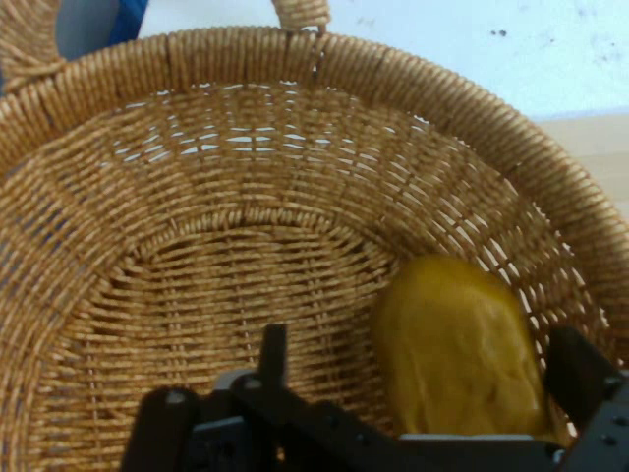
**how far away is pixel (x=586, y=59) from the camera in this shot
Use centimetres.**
30.5cm

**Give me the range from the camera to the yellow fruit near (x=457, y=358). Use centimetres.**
18.8cm

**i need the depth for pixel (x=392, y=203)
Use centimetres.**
24.8cm

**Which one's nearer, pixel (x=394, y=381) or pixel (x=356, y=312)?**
pixel (x=394, y=381)

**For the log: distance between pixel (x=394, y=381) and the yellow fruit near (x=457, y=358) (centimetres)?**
2.2cm

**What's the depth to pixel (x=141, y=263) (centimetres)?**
25.7cm

